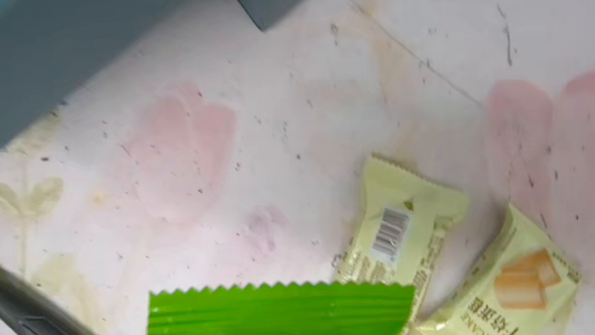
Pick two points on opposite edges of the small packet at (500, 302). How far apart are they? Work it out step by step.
True size ≈ 4.3 cm
Edges: (467, 277), (538, 332)
Size in pixels = √((538 − 467)² + (332 − 277)²) = 90 px
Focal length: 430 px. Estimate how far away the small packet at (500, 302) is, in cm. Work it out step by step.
Distance = focal length × true size / size in pixels = 430 × 4.3 / 90 = 20.5 cm
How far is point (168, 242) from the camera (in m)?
0.227
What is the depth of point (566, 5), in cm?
21.6
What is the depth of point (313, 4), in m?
0.216
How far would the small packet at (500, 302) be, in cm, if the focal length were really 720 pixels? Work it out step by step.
Distance = focal length × true size / size in pixels = 720 × 4.3 / 90 = 34.4 cm
